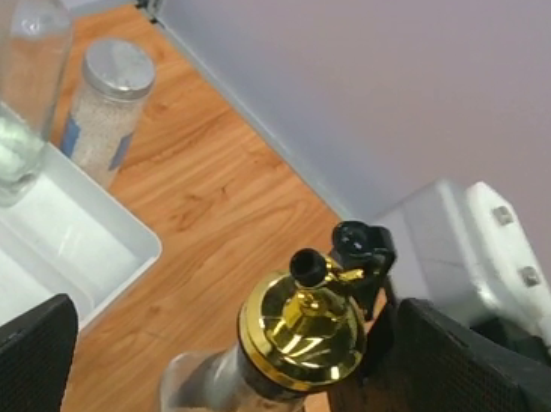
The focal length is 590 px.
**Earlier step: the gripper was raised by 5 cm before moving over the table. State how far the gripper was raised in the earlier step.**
5 cm

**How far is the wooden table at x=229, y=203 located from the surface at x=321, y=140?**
approximately 18.1 cm

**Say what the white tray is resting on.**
The wood-grain surface

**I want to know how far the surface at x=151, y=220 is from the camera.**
approximately 57.8 cm

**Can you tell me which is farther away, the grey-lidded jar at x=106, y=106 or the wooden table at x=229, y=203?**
the wooden table

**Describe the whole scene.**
A wood-grain surface holds a white tray, a clear glass container and a shaker-like jar on the left. In the foreground is an object with a shiny metallic top and black knobs, close to the dark gripper fingers. A plain pale wall or panel rises behind, with a grey and white device on the right.

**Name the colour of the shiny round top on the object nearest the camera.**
The shiny round top is gold.

